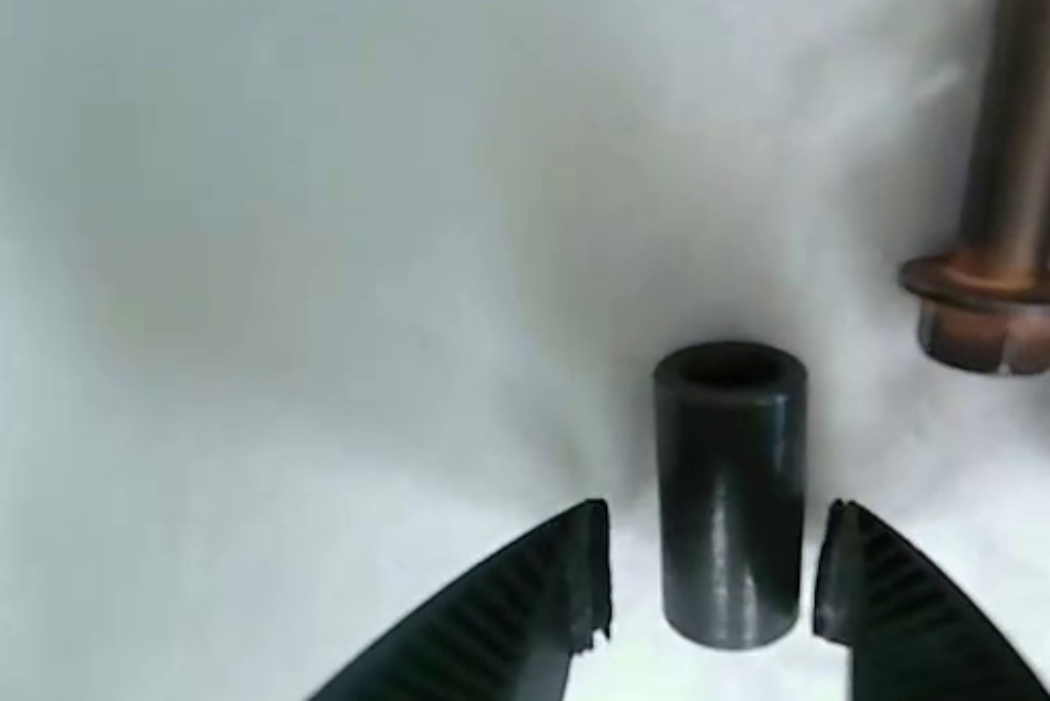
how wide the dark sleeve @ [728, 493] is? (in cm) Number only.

1.9

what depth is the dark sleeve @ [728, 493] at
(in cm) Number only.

11.9

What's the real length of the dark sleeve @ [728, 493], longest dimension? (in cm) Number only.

4.2

